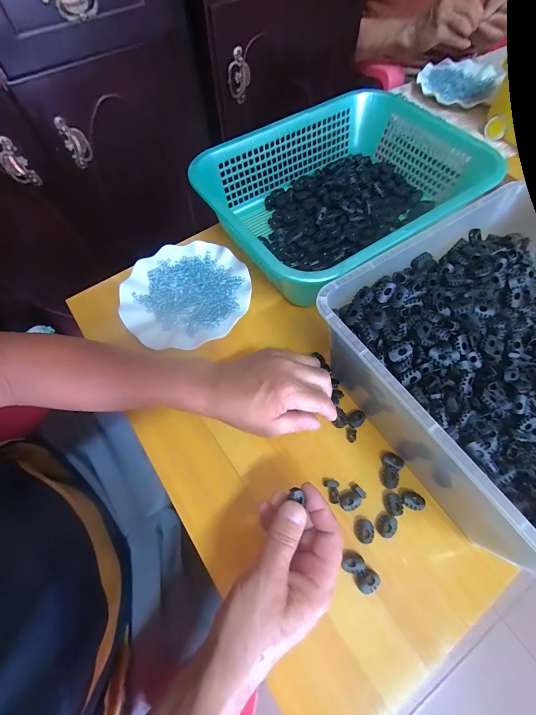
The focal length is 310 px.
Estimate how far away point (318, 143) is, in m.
0.441
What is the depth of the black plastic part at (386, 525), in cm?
32.3
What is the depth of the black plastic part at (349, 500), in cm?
33.5
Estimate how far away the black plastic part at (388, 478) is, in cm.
34.5
